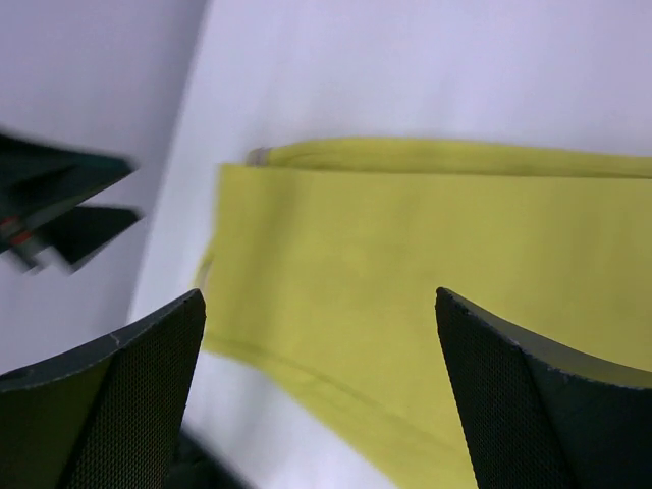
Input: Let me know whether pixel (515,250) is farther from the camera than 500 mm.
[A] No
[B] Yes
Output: [A] No
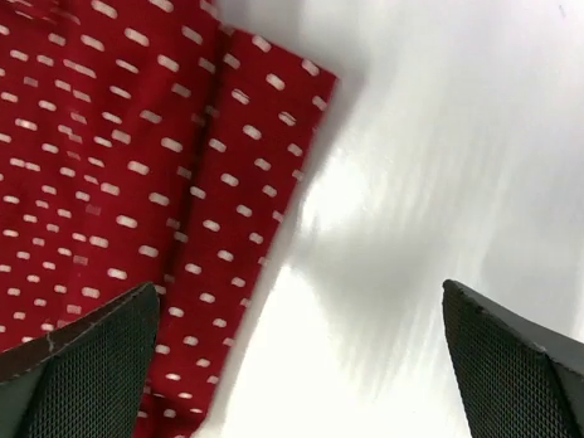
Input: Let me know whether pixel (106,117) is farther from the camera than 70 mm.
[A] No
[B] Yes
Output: [B] Yes
